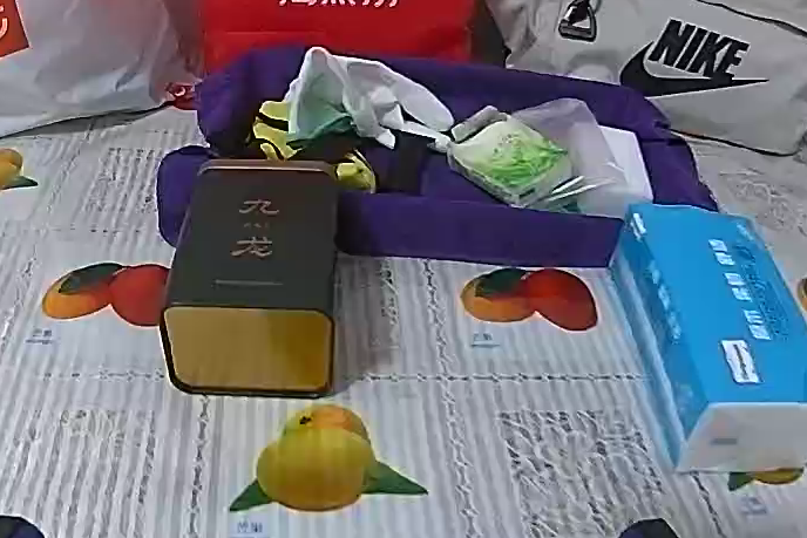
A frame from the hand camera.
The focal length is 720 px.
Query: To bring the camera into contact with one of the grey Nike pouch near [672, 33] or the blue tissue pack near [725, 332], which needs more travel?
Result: the grey Nike pouch
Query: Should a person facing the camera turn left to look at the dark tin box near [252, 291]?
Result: no
